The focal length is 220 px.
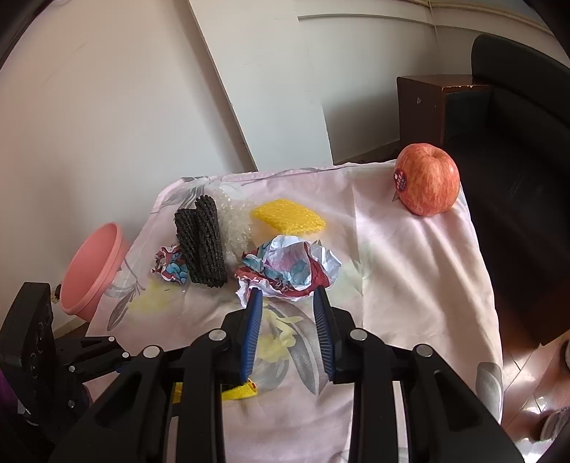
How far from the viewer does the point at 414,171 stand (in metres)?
0.196

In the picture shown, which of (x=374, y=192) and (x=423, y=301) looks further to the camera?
(x=374, y=192)

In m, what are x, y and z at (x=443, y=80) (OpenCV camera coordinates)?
(0.514, -0.499, 0.461)

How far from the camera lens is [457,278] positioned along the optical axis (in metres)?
0.156

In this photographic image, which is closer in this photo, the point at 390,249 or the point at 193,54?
the point at 390,249

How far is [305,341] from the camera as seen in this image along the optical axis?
17.3 centimetres

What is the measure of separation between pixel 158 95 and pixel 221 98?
21.0 cm

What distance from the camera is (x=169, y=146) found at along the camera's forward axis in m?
0.645

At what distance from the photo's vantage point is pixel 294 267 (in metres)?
0.209

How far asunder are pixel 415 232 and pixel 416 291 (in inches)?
2.71

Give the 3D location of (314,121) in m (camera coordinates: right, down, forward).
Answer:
(0.096, -0.361, 0.667)

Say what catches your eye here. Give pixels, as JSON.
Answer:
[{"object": "pink basin", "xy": [94, 265]}]

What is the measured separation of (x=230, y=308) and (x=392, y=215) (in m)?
0.204

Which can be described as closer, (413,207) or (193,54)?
(413,207)

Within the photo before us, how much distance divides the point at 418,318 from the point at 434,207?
0.385ft

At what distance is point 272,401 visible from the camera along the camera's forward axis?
0.141 m

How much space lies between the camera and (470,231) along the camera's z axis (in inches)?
7.19

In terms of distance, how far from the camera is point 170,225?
35.4 cm
